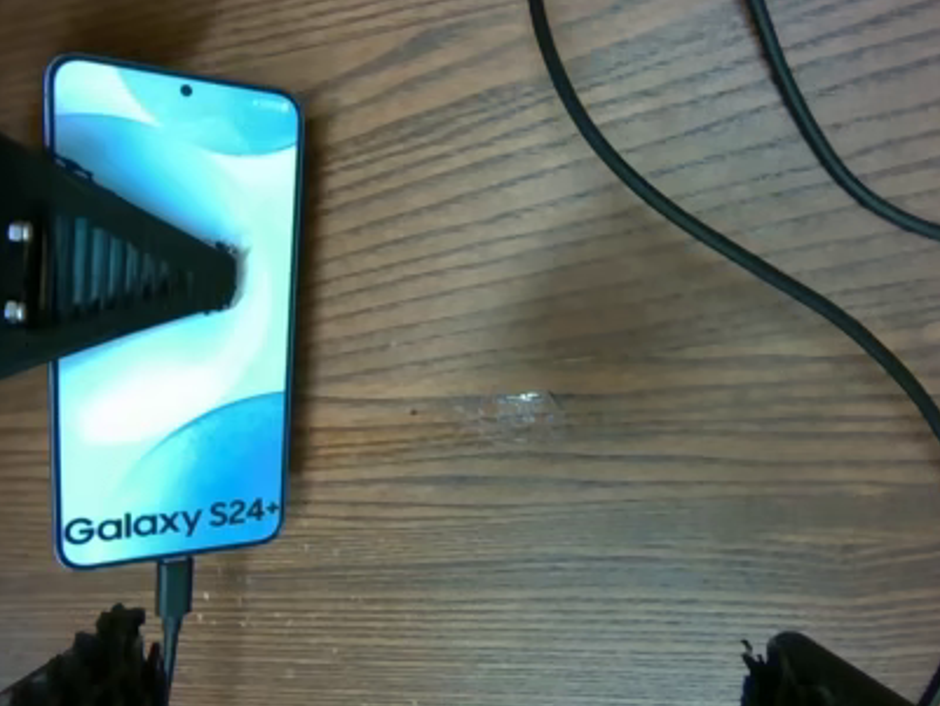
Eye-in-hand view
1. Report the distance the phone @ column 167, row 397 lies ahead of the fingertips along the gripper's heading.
I'd say 0.142 m.
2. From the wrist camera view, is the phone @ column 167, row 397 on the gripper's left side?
Yep.
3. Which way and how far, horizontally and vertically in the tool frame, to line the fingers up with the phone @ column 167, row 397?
Shift 0.096 m left and 0.029 m down.
